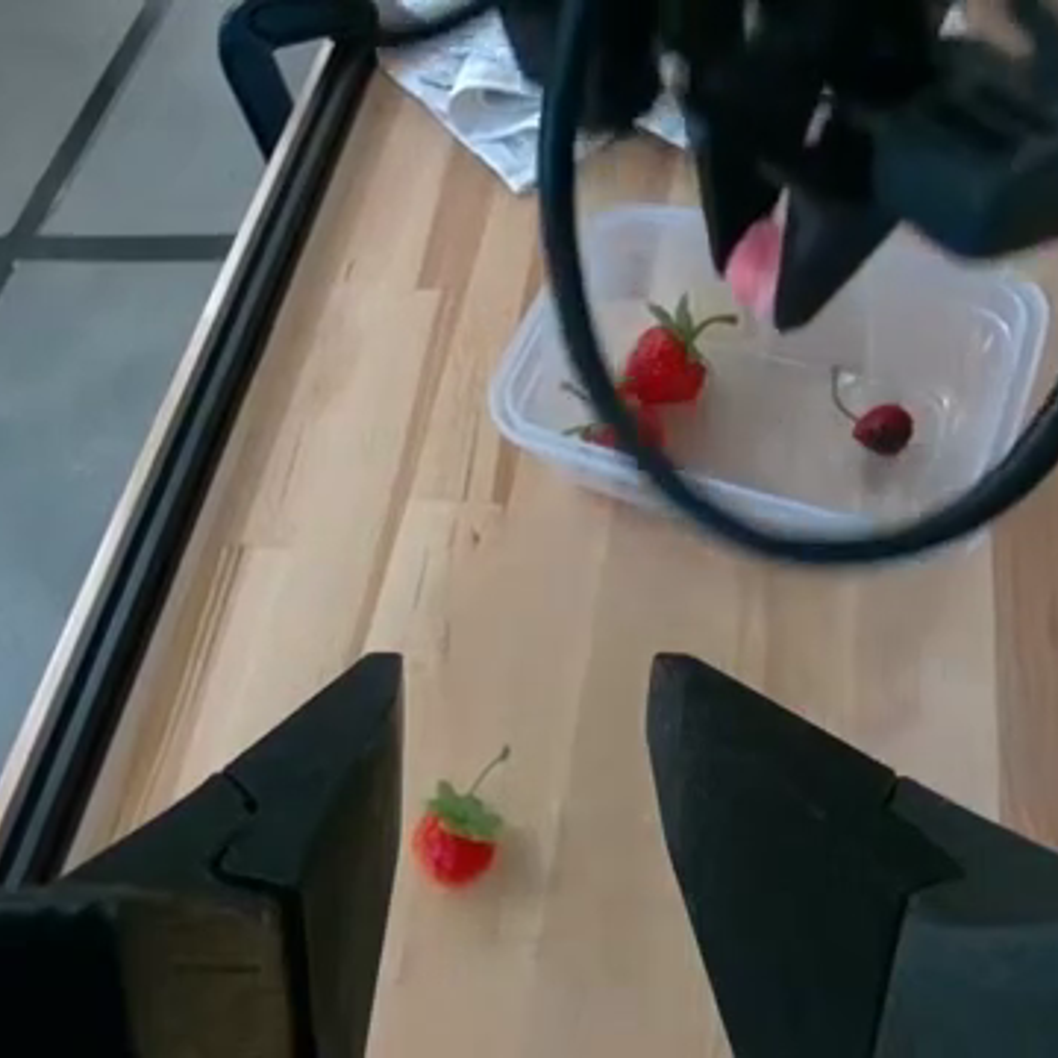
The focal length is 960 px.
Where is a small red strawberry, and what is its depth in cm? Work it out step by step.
Position in the image: (459, 827)
Opposite edges: (429, 813), (502, 818)
Size in pixels = sqrt((502 - 429)^2 + (818 - 813)^2) = 73 px
True size ≈ 2.6 cm
Distance from the camera = focal length * true size / size in pixels = 960 * 2.6 / 73 = 34.2 cm
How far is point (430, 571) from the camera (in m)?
0.382
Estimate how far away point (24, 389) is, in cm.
180.8
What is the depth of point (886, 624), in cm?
32.7
